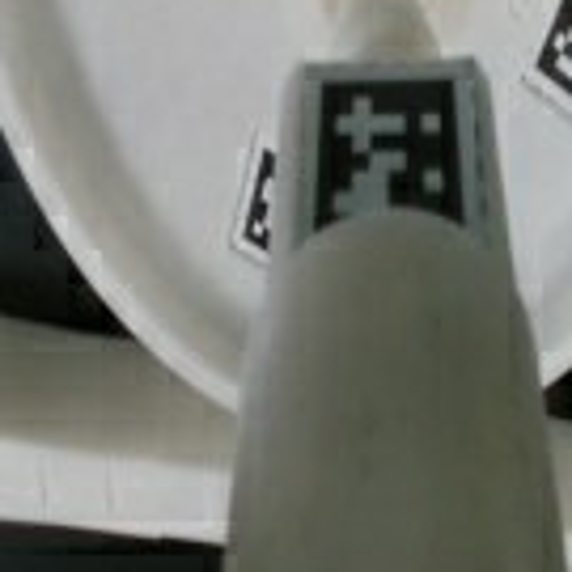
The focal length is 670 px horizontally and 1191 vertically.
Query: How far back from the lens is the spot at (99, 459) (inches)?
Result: 8.1 in.
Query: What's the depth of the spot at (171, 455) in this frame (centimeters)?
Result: 20.8 cm.
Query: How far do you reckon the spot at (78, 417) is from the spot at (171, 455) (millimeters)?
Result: 29 mm.
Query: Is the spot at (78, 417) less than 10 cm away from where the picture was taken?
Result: No.
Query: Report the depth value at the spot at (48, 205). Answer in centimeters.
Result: 19.1 cm.
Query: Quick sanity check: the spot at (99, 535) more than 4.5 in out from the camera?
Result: Yes.
